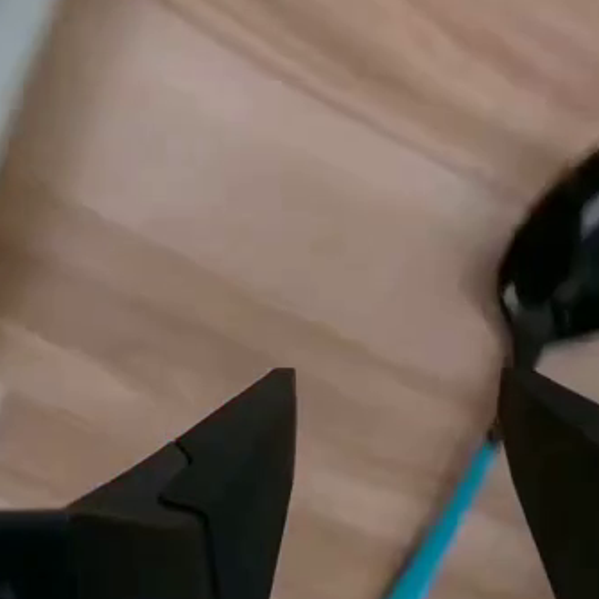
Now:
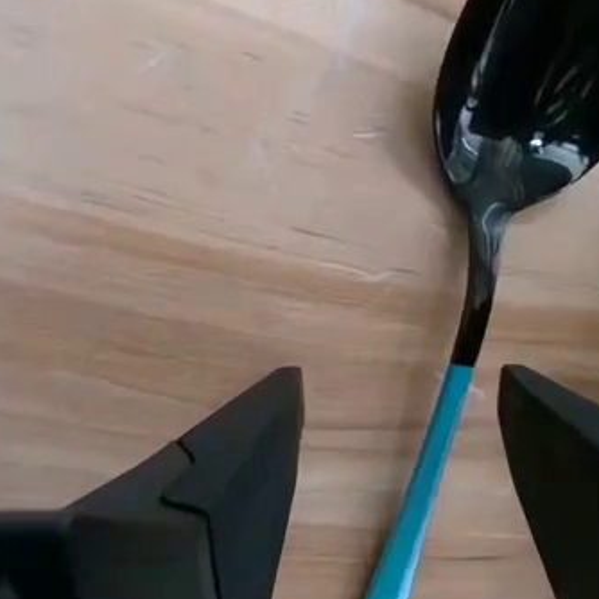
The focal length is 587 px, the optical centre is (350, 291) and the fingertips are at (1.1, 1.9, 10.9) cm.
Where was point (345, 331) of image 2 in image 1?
[410, 403]
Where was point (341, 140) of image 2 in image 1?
[432, 279]
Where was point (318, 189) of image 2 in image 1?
[410, 307]
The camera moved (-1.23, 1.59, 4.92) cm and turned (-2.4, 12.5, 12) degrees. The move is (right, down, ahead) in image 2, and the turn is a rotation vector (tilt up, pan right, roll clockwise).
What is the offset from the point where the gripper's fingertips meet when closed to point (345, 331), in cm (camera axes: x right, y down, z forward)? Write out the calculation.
Match in image 1: (410, 403)
Lens distortion: small
Corrected for the turn = (410, 403) rotated by (2.4, -12.5, -12) degrees = (302, 376)
Disparity in y = 376 - 331 = 45 px
Pixels from centre = 376 - 291 = 85 px
Depth = (focal length · move down - pixels from centre · move ahead) / disparity = (587 · 1.59 - 85 · 4.92) / 45 = (933.33 - 418.2) / 45 = 515.13 / 45 = 11.4 cm
Right of the camera = (x - centre x) · depth / focal length = (345 - 350) · 11.4 / 587 = -0.1 cm
Down from the camera = (y - centre y) · depth / focal length = (331 - 291) · 11.4 / 587 = 0.8 cm
Offset = (right, down, depth) - fingertips = (-0.1, 0.8, 11.4) - (1.1, 1.9, 10.9) = (-1.2, -1.1, 0.5) cm
Would closing now pinch that exact spot? maybe
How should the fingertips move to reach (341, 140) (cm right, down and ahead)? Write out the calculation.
Match in image 1: (432, 279)
Lens distortion: small
Corrected for the turn = (432, 279) rotated by (2.4, -12.5, -12) degrees = (297, 251)
Disparity in y = 251 - 140 = 111 px
Pixels from centre = 251 - 291 = -40 px
Depth = (focal length · move down - pixels from centre · move ahead) / disparity = (587 · 1.59 - (-40) · 4.92) / 111 = (933.33 - (-196.8)) / 111 = 1130.13 / 111 = 10.2 cm
Right of the camera = (x - centre x) · depth / focal length = (341 - 350) · 10.2 / 587 = -0.2 cm
Down from the camera = (y - centre y) · depth / focal length = (140 - 291) · 10.2 / 587 = -2.6 cm
Offset = (right, down, depth) - fingertips = (-0.2, -2.6, 10.2) - (1.1, 1.9, 10.9) = (-1.3, -4.5, -0.7) cm
Would closing now pinch that exact spot? no
